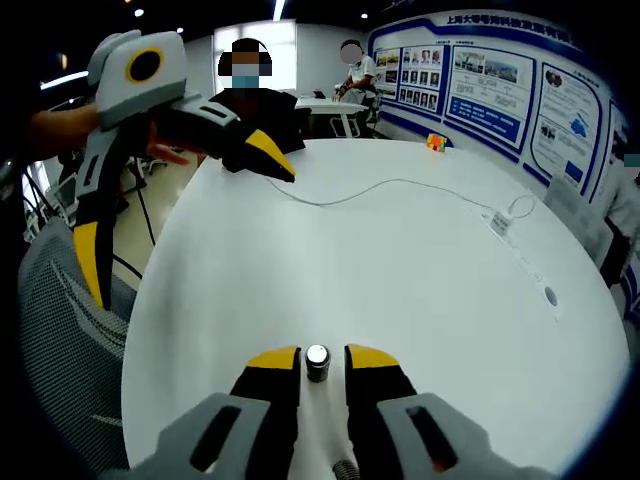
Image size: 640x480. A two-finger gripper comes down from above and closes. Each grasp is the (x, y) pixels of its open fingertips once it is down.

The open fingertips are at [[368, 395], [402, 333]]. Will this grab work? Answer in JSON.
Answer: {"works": false, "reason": "misses"}

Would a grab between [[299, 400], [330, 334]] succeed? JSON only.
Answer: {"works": true}

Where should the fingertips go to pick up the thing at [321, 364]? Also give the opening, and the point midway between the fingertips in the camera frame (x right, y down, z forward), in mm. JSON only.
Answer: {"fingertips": [[291, 367], [345, 366]], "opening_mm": 37, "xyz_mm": [-3, 82, 128]}

